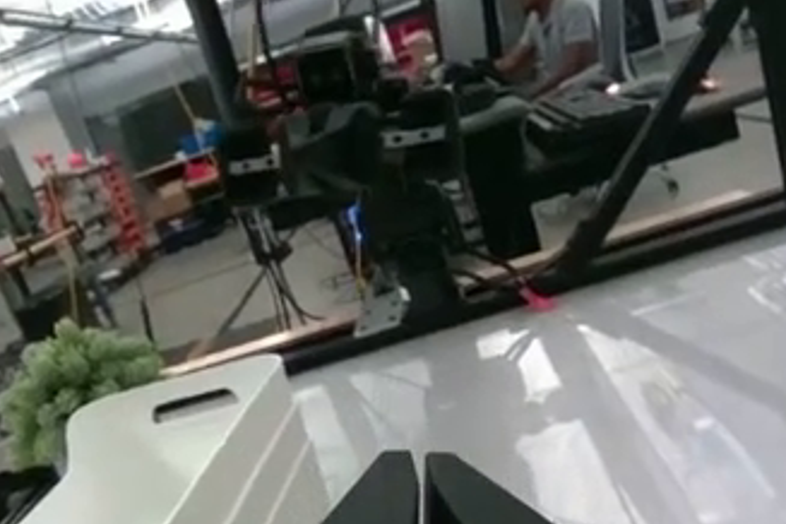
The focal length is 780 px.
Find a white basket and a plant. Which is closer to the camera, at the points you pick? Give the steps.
White basket: pixel (183, 508), depth ≈ 29.0 cm
Plant: pixel (87, 364), depth ≈ 60.3 cm
Comparison: 29.0 < 60.3
Closer: white basket
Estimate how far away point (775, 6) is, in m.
0.639
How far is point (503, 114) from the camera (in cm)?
102.4
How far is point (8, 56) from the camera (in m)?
4.257
